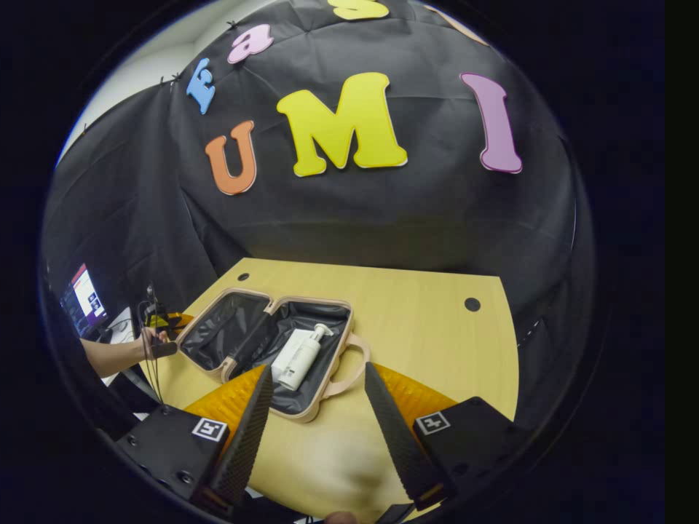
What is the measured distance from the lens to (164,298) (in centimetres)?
85.2

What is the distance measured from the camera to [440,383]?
0.406 meters

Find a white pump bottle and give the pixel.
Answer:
[301, 354]

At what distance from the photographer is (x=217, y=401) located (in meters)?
0.082

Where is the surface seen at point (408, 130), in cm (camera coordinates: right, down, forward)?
(17.5, -41.2, 55.6)

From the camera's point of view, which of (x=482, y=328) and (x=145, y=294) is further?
(x=145, y=294)

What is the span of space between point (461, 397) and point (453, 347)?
0.477ft

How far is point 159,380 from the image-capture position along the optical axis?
0.410 metres

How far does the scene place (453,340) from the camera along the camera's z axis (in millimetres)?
504

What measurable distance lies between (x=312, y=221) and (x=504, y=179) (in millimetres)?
639

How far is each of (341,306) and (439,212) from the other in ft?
1.385

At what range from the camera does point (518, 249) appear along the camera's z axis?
0.636 metres

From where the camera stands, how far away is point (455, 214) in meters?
0.655

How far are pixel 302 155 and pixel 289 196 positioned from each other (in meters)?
0.175

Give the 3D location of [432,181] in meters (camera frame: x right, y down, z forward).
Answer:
(0.244, -0.263, 0.624)

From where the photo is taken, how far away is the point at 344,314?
1.795 ft

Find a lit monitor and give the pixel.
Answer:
[84,298]

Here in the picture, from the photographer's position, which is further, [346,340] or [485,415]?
[346,340]

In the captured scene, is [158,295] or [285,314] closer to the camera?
[285,314]

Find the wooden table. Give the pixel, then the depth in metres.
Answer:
(432, 342), 0.511 metres

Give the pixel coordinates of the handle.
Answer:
[346,383]

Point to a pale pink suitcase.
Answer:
(257,342)
